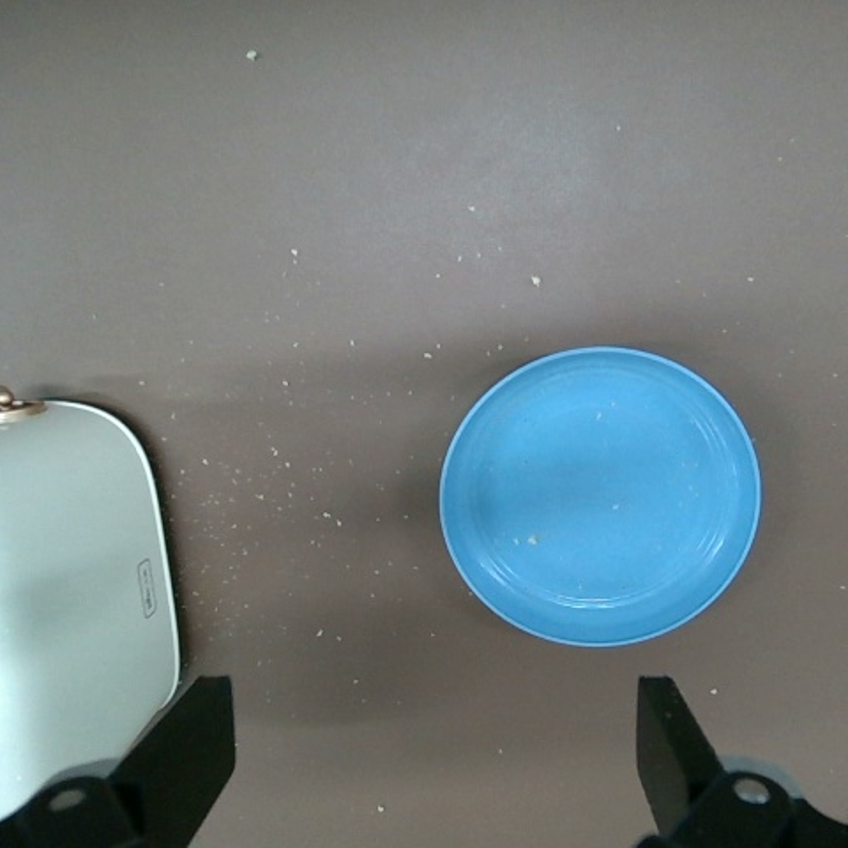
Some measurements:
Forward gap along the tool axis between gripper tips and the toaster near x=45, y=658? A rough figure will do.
17cm.

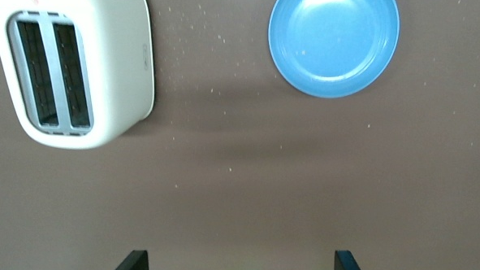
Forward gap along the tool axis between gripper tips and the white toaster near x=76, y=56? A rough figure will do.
24cm.

